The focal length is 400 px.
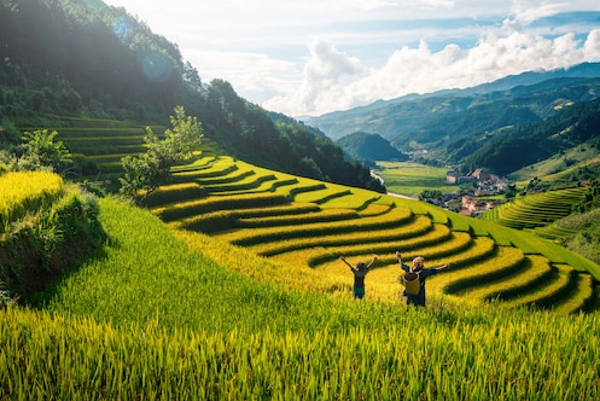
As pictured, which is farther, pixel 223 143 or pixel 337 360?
pixel 223 143

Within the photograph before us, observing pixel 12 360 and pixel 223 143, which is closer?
pixel 12 360

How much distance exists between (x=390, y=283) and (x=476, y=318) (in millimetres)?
12135

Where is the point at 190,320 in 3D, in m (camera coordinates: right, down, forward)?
(-2.13, 2.32, 7.58)

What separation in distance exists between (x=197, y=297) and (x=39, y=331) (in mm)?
6320

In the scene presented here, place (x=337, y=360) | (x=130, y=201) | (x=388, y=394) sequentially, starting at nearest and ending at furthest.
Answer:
(x=388, y=394), (x=337, y=360), (x=130, y=201)

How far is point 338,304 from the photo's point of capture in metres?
9.91

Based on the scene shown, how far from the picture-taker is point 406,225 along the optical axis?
101 feet

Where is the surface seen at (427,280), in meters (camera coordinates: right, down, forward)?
(6.99, 4.42, 22.20)

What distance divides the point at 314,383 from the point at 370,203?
110 feet

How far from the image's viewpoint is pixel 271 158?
7423 centimetres

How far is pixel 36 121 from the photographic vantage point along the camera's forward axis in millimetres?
35982

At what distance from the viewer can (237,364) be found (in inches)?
130

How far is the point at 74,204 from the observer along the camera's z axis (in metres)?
12.0

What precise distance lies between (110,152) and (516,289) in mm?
33336

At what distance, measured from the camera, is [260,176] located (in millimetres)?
36467

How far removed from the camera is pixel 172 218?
2449 cm

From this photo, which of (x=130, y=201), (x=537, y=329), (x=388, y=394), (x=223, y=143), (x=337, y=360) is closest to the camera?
(x=388, y=394)

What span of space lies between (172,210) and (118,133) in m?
21.0

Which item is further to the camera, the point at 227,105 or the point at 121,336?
the point at 227,105

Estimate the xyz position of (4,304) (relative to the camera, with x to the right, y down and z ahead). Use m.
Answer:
(-4.92, 1.74, 6.40)

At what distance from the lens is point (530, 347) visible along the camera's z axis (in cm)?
389

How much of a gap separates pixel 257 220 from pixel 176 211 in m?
5.19
